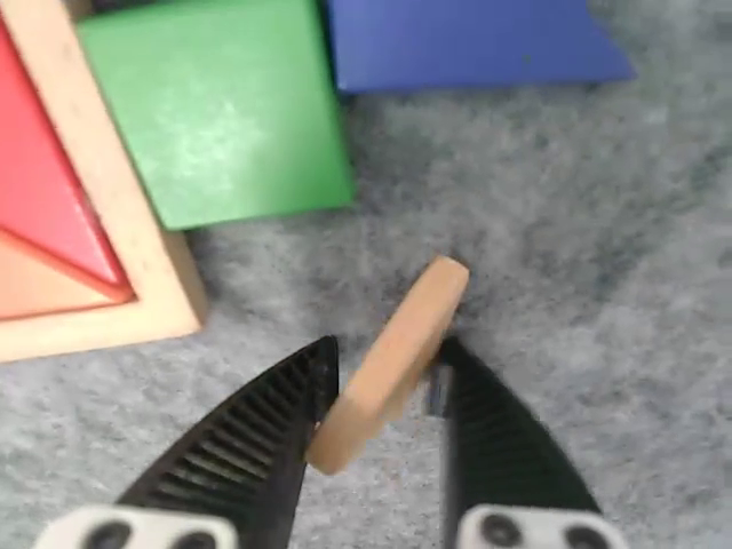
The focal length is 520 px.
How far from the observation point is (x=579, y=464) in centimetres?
14.0

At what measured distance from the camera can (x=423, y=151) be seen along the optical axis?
0.096 meters

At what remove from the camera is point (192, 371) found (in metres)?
0.129

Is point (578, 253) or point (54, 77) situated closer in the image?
point (54, 77)

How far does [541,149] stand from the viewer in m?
0.095

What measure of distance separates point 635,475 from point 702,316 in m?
0.054

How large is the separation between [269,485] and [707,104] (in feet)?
0.319

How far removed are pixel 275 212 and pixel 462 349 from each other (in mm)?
54

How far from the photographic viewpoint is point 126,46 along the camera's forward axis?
3.12 inches

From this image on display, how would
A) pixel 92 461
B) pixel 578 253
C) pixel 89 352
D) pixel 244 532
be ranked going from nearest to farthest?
pixel 244 532 < pixel 578 253 < pixel 89 352 < pixel 92 461

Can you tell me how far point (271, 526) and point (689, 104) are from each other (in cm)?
9.9

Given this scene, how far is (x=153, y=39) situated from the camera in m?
0.078

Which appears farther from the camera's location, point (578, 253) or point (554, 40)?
point (578, 253)

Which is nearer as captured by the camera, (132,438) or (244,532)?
(244,532)

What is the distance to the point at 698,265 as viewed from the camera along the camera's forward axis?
106 millimetres

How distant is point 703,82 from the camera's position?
0.087 m

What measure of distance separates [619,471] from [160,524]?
4.73 inches

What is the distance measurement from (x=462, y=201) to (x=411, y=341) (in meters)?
0.029

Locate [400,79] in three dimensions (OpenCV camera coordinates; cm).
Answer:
(0.6, -3.0, 8.2)

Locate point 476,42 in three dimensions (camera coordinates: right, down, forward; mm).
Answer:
(18, -34, 79)

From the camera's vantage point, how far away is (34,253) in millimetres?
99

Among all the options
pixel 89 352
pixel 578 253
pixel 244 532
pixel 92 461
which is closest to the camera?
pixel 244 532

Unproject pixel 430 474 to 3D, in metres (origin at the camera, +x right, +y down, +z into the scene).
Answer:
(0.020, 0.057, 0.146)
